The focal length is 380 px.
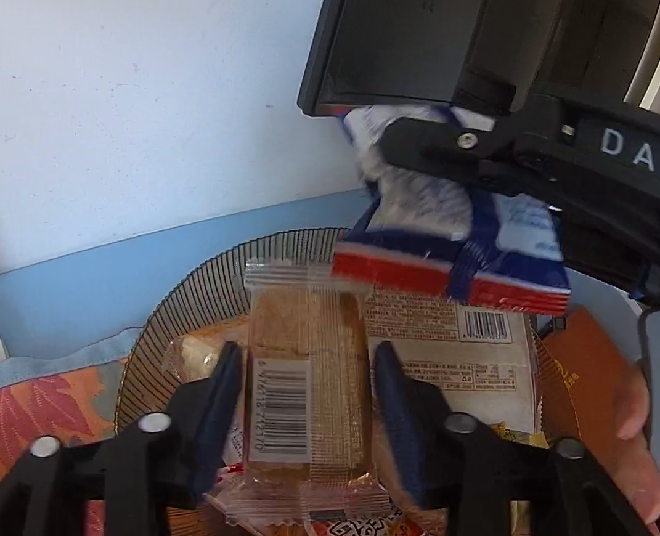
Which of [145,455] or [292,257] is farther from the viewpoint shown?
[292,257]

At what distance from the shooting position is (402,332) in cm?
20.6

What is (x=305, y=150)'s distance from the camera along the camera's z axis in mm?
377

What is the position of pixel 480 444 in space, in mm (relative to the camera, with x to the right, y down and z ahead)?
(32, 37, 69)

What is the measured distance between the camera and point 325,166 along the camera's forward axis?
41.2 cm

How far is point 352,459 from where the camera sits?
0.301 ft

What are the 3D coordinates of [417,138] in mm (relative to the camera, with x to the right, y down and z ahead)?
(29, -42, 118)

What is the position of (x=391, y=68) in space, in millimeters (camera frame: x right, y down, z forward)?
(41, -126, 216)

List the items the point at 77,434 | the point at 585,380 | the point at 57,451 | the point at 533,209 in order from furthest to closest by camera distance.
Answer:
the point at 585,380
the point at 77,434
the point at 533,209
the point at 57,451

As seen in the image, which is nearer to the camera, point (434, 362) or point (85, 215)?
point (434, 362)

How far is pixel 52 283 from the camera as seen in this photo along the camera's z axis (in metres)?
0.255

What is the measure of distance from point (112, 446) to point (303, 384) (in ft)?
0.175

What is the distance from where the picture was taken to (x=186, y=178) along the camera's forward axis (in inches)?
12.30

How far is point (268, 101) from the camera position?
307mm

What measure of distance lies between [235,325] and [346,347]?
0.104 m

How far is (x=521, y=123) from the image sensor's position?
0.088 metres

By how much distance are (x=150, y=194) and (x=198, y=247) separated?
2.61 inches

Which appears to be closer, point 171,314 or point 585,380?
point 171,314

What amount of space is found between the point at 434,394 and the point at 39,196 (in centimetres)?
29.9

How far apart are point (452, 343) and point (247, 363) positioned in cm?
13.5

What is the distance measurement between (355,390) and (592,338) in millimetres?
384

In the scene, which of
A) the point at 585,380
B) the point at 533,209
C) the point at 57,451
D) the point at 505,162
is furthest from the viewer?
the point at 585,380

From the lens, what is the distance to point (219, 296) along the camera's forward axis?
0.218 metres
